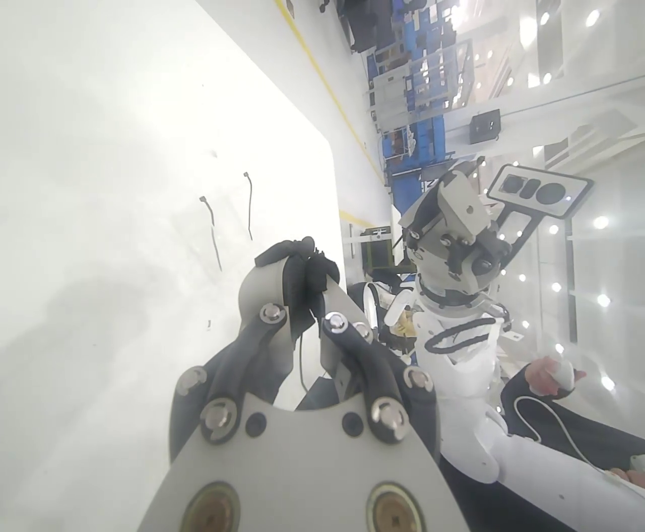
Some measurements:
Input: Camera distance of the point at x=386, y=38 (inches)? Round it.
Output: Its depth is about 141 in.
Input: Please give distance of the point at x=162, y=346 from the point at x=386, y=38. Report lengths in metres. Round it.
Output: Around 5.19 m.
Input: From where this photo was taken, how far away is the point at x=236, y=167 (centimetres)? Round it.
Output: Estimated at 32 cm.
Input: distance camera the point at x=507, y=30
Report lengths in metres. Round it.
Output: It's about 4.00 m away.
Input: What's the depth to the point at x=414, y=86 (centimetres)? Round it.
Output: Roughly 426 cm from the viewpoint.
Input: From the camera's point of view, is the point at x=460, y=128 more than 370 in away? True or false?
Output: false
